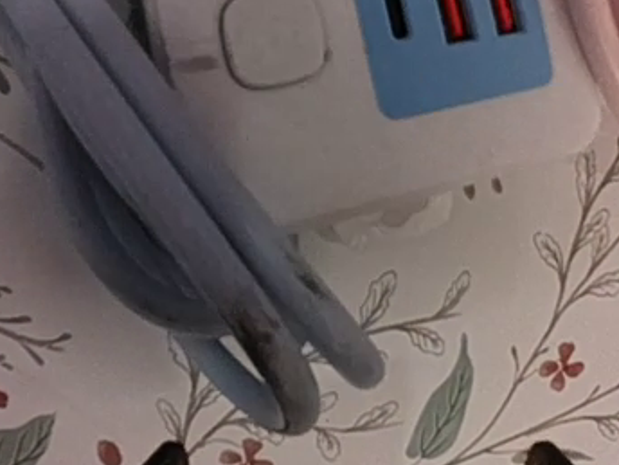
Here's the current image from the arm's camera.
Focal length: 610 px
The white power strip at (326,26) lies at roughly 9.1 cm from the camera.
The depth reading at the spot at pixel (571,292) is 15.3 cm.
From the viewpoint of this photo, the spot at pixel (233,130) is 9.1 cm away.
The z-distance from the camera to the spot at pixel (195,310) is 9.9 cm.
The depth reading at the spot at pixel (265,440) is 14.3 cm.
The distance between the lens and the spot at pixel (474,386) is 15.2 cm.
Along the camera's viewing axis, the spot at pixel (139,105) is 8.2 cm out.
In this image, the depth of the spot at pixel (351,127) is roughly 9.5 cm.
